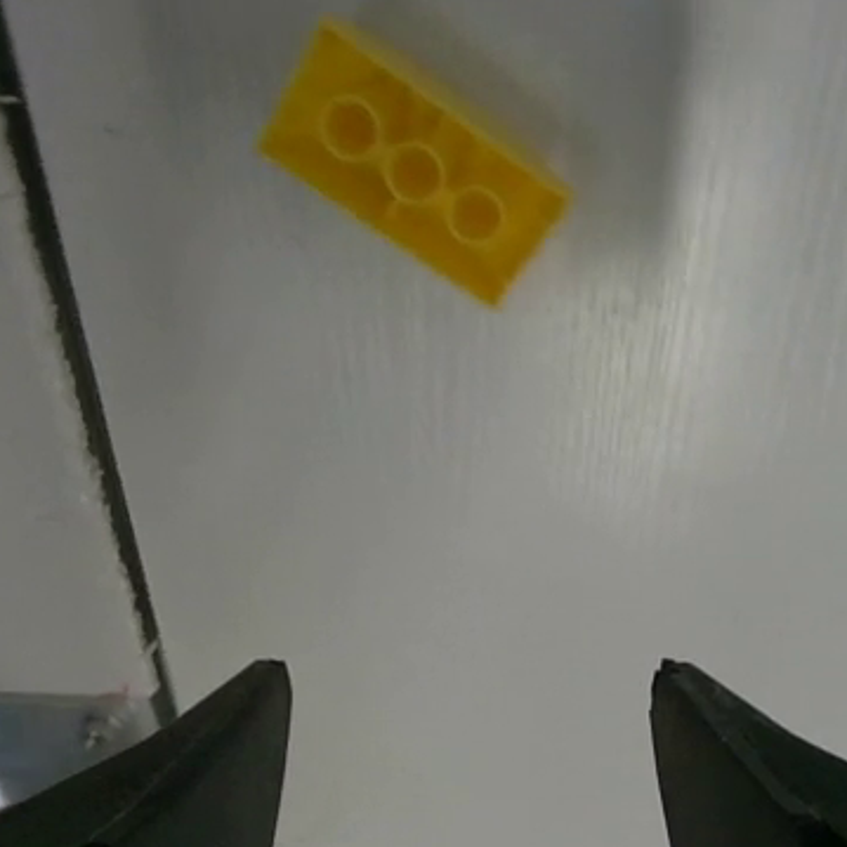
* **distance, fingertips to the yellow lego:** 4.8 inches.
